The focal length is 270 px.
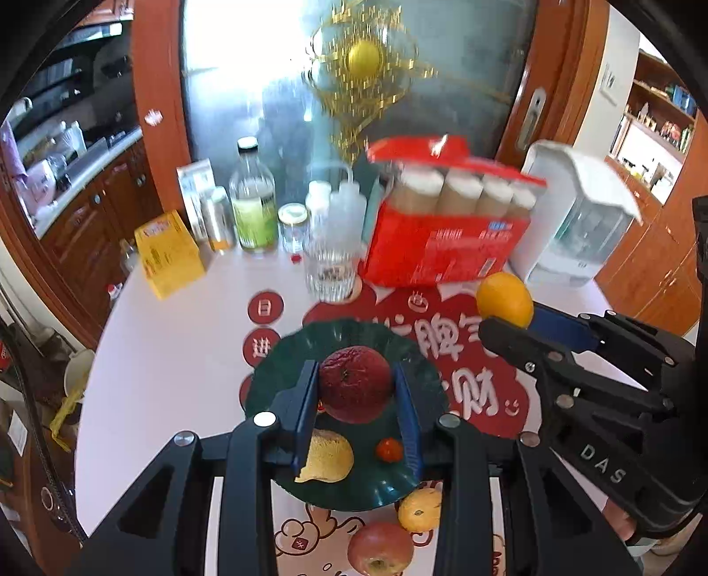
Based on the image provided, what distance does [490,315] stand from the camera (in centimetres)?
12.8

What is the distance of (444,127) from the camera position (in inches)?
16.26

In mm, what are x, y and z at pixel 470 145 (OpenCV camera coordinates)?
(237, -309, 445)

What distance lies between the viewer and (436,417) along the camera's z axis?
0.266ft

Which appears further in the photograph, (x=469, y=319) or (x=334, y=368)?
(x=469, y=319)

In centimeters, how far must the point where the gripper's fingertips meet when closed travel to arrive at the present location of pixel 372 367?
2.4

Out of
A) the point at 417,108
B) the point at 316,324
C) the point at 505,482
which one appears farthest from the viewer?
the point at 417,108

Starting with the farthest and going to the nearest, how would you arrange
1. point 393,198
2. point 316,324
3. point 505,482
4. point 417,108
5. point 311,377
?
point 417,108
point 316,324
point 393,198
point 311,377
point 505,482

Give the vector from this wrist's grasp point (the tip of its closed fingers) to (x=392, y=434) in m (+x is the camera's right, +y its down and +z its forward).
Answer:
(0.048, 0.124, 0.161)

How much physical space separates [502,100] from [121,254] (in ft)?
5.38

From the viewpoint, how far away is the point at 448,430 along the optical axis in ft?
0.24

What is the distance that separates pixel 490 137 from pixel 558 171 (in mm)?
165

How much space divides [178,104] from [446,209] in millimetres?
464

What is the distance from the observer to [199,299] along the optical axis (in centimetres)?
38.6

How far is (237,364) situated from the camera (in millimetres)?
331

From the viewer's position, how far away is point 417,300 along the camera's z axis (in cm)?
43.4

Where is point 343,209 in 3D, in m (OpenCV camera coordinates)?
(-0.015, -0.141, 0.407)

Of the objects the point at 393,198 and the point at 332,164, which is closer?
the point at 393,198

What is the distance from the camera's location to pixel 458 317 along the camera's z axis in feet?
1.38

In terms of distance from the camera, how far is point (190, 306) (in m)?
0.38

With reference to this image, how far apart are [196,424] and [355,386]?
11.10 inches

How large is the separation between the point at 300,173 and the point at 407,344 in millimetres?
345

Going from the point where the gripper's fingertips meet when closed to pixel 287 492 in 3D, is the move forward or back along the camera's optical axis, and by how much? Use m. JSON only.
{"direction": "forward", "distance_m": 0.092}

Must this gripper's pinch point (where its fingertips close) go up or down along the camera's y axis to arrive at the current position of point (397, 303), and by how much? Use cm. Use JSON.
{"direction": "up", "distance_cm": 2.9}

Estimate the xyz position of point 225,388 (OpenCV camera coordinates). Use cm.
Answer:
(-16.2, 11.2, 30.7)

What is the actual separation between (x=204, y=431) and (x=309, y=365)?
0.26 meters
